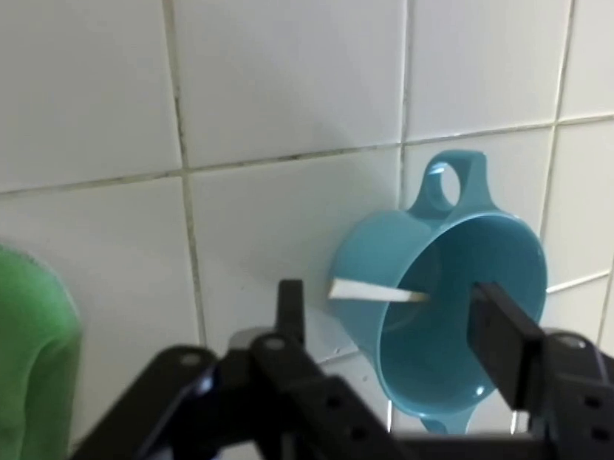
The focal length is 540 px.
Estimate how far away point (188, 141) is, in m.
0.220
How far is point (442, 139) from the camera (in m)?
0.280
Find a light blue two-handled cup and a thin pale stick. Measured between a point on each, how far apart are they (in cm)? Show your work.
Light blue two-handled cup: pixel (369, 251), depth ≈ 24.3 cm
Thin pale stick: pixel (371, 291), depth ≈ 22.4 cm
Offset in the image plane ≈ 1.7 cm
Depth offset = 24.3 - 22.4 = 1.9 cm
Straight-line distance = √(offset in the image plane² + depth offset²) = √(1.7² + 1.9²) = 2.5 cm
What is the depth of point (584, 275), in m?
0.373
